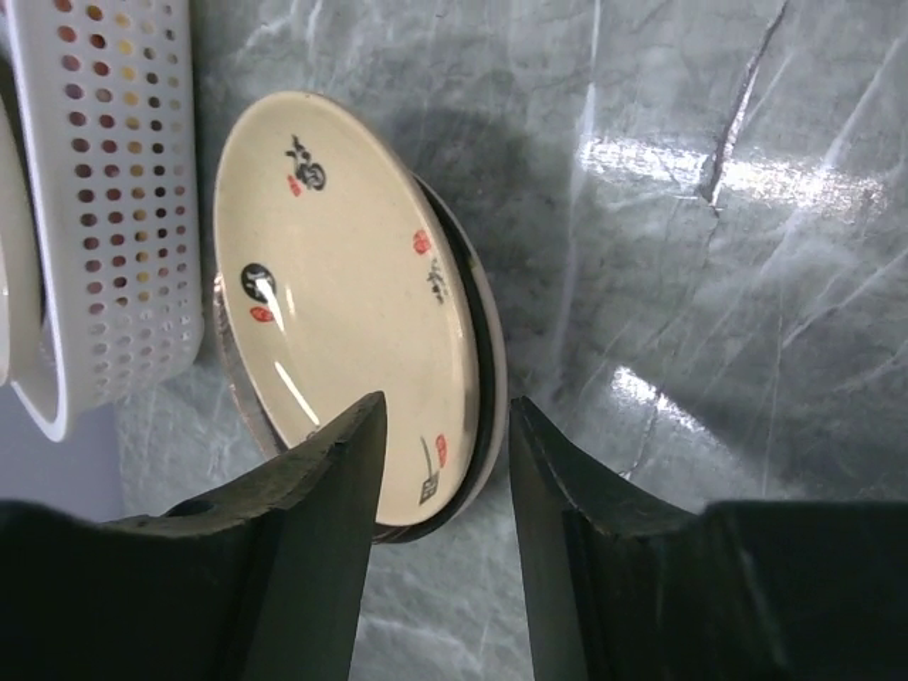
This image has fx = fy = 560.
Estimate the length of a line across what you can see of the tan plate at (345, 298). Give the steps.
Physical span ≈ 14.3 cm
Opposite edges: (280, 94), (414, 522)
Span in the image = √((414 − 280)² + (522 − 94)²) = 448 px
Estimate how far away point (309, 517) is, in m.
0.079
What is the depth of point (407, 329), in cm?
18.4
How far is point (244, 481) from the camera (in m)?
0.088
